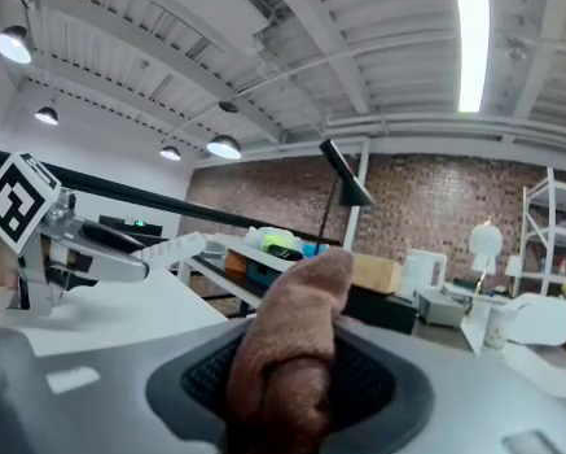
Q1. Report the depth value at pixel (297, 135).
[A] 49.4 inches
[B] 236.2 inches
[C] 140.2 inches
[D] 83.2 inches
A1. C

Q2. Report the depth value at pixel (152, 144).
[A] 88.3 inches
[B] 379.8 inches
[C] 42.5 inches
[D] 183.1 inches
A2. D

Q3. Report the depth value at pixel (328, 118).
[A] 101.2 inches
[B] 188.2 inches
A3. A

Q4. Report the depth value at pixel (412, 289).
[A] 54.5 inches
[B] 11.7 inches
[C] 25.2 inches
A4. C

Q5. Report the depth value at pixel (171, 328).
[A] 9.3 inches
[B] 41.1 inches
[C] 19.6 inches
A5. A

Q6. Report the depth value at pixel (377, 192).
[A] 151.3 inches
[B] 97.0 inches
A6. B

